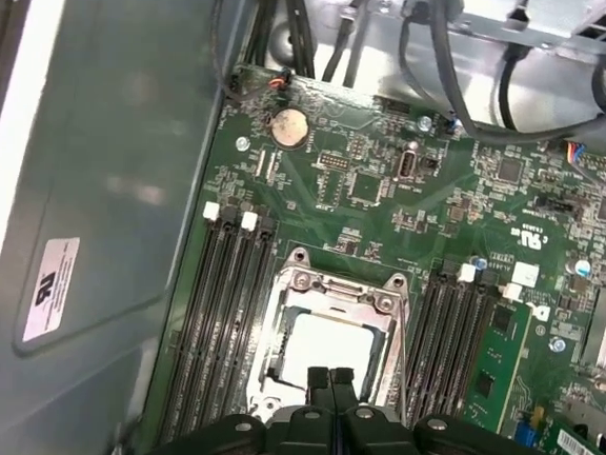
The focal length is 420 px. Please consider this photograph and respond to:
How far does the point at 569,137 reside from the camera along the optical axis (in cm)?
21.6

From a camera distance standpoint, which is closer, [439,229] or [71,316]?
[71,316]

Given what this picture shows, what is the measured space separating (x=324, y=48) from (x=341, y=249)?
11.9 centimetres

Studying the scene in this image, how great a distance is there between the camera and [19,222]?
0.10 meters

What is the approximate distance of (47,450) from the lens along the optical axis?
0.486 ft

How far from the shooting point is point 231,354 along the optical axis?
230 millimetres

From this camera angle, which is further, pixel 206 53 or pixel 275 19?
pixel 275 19

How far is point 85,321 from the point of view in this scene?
15.0cm

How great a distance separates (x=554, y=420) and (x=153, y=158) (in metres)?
0.23

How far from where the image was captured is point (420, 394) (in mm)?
226

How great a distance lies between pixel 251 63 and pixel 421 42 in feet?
0.33

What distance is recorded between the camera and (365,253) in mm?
229

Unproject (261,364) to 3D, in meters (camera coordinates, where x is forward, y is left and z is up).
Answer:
(0.230, 0.023, -0.075)

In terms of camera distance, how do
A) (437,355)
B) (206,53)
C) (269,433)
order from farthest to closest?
(437,355) → (206,53) → (269,433)

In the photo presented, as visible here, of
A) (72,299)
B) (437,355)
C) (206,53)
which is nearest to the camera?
(72,299)

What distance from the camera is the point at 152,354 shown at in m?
0.23

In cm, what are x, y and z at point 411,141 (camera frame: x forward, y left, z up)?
(21.6, -5.7, 4.5)

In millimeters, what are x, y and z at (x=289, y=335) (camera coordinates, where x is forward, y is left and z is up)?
(224, 7, -58)

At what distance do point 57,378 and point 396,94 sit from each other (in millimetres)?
213

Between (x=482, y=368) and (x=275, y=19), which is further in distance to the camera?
(x=275, y=19)

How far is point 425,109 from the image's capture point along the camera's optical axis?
22.8 cm

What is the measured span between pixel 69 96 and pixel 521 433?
25.7 cm

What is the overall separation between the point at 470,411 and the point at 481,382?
0.02 m
